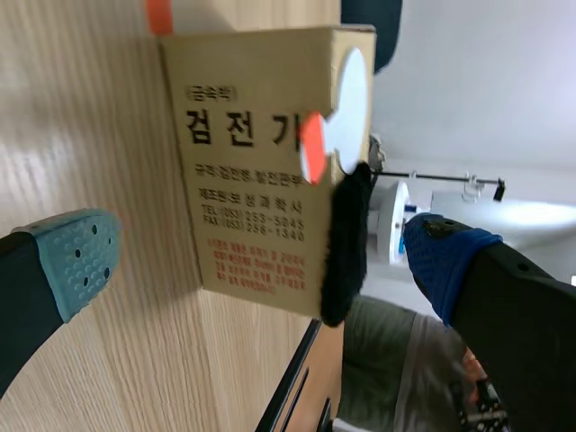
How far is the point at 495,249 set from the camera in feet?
0.27

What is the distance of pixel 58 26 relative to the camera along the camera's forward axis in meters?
0.15

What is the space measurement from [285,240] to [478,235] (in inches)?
5.59

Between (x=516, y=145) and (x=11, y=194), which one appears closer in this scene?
(x=11, y=194)

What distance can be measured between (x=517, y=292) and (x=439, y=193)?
8.718ft

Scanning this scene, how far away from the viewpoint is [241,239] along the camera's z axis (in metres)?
0.23

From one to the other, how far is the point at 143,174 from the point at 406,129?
212.7cm

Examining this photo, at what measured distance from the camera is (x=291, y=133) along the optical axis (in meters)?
0.19

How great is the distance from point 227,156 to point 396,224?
222.8 cm

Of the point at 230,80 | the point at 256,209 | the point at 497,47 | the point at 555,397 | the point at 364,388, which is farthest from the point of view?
the point at 497,47

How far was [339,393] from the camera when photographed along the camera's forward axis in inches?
34.20

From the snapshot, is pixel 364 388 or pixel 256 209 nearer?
pixel 256 209

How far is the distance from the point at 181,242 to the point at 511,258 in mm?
209

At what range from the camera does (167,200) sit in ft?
0.75

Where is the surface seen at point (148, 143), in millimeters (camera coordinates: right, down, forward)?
(-87, -42, 209)

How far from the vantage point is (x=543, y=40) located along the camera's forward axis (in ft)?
4.16

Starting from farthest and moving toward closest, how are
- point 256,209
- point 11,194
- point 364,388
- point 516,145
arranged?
point 516,145
point 364,388
point 256,209
point 11,194

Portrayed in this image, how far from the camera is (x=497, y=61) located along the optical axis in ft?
4.65

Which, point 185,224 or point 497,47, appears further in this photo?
point 497,47

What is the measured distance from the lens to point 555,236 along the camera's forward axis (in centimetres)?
234.7

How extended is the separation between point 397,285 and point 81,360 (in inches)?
87.49

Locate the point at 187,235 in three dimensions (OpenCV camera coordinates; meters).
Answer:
(-0.074, 0.015, 0.247)

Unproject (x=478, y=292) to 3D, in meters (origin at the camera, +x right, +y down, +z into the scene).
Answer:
(0.044, 0.019, 0.083)
